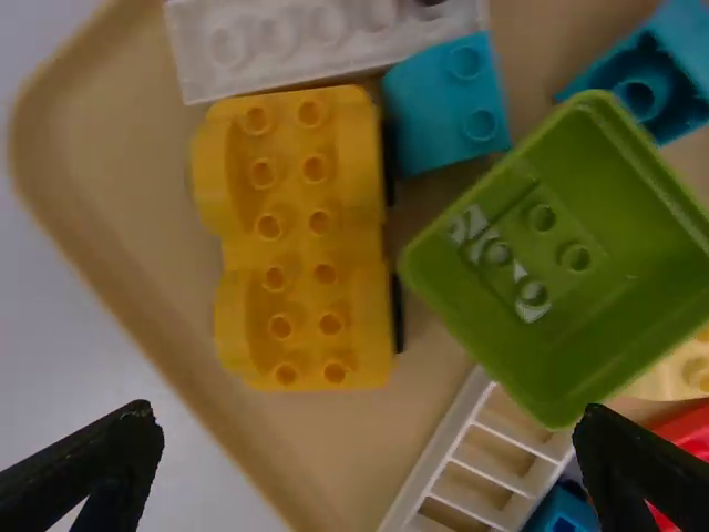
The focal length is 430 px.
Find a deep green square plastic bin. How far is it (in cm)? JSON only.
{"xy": [620, 300], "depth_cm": 12.4}
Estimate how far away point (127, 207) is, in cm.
16.2
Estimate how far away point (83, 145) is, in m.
0.16
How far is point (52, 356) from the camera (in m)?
0.18
